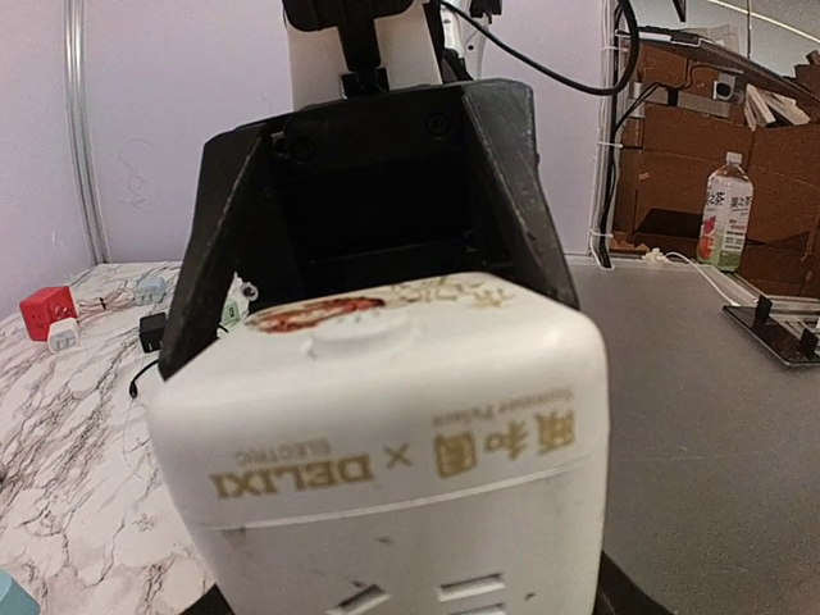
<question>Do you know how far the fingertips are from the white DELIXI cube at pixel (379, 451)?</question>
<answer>6.6 cm</answer>
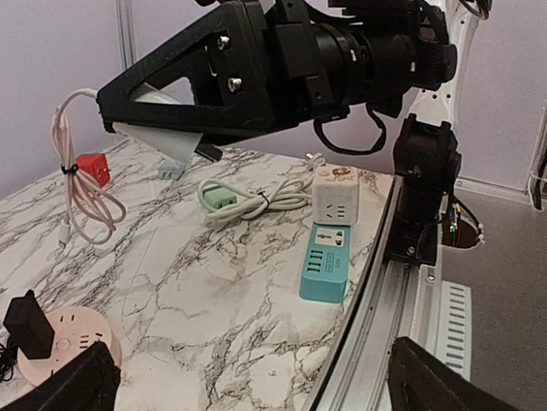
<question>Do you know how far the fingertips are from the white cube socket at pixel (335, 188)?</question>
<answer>30.3 cm</answer>
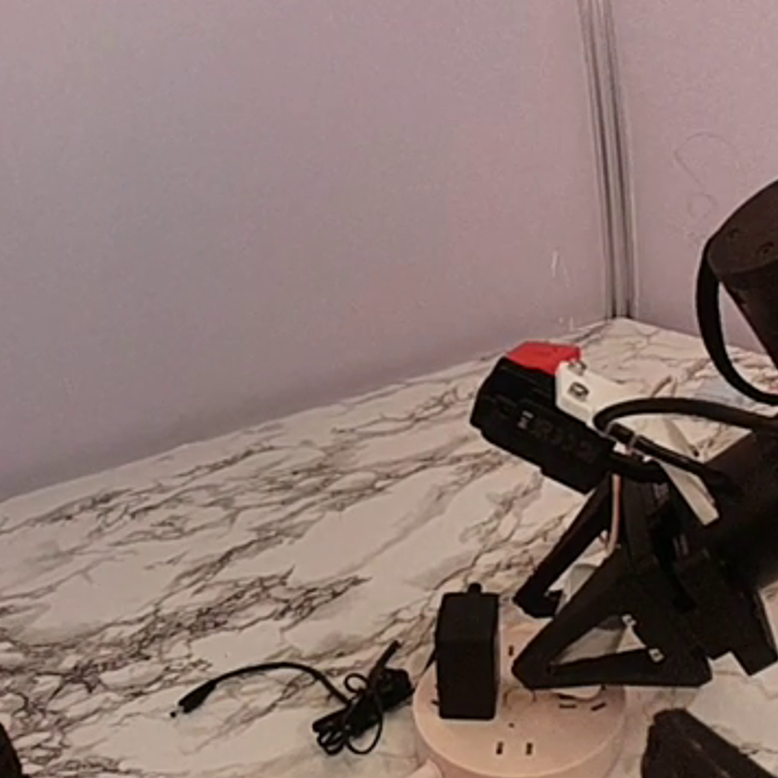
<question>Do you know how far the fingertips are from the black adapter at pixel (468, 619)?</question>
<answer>22.3 cm</answer>
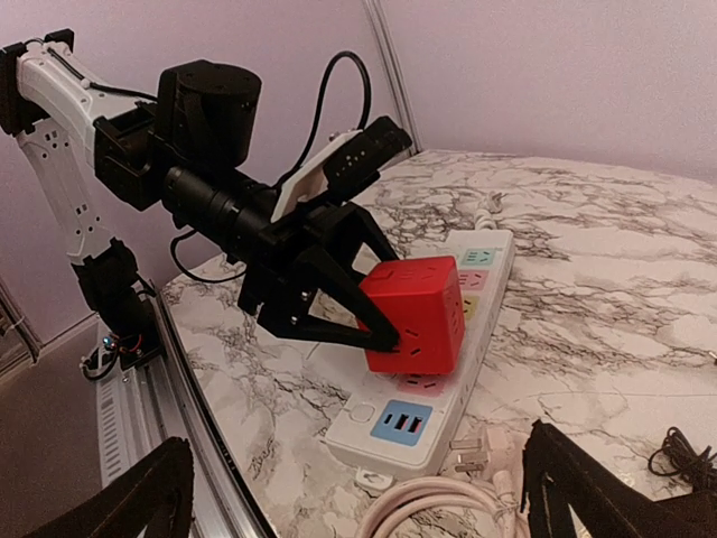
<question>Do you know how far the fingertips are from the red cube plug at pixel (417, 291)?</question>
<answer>13.9 cm</answer>
